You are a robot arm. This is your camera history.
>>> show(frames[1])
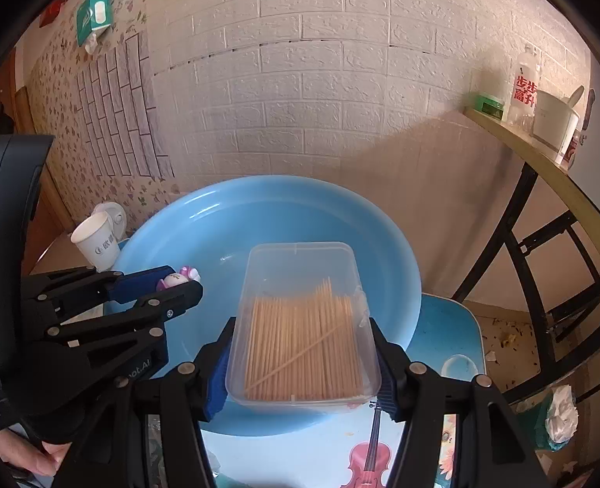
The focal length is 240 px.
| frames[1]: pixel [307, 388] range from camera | 8.1 centimetres |
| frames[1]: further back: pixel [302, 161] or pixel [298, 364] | Pixel [302, 161] |
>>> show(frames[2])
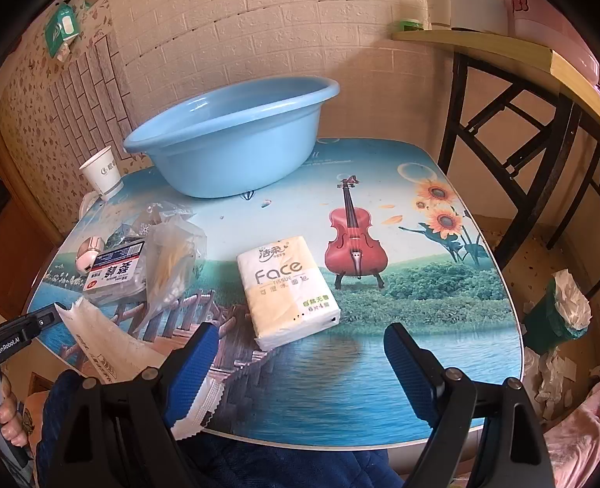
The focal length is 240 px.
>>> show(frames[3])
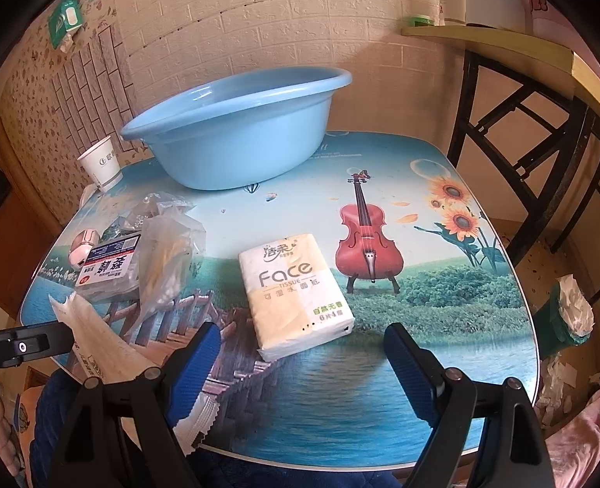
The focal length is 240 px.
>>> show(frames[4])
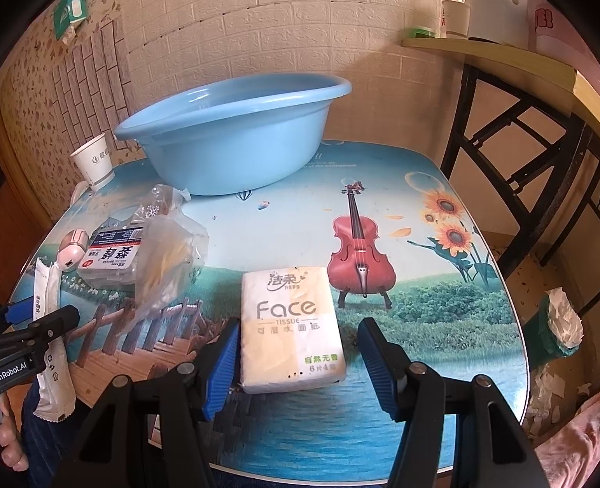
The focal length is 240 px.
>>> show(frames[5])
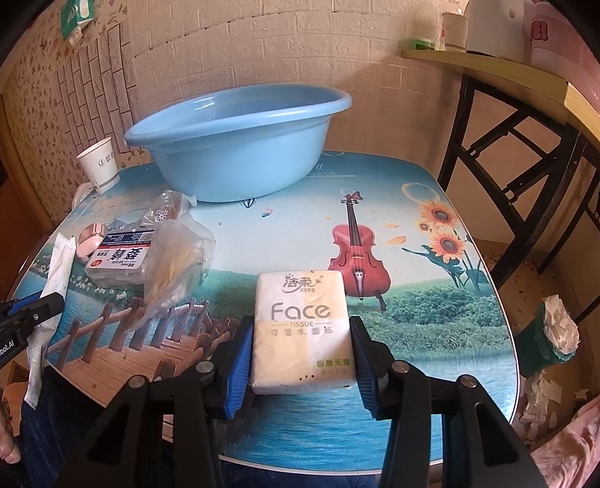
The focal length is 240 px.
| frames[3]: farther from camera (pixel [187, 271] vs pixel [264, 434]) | Pixel [187, 271] |
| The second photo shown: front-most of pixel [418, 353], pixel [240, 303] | Pixel [418, 353] |
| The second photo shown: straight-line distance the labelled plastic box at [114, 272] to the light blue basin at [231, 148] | 14.5 centimetres |
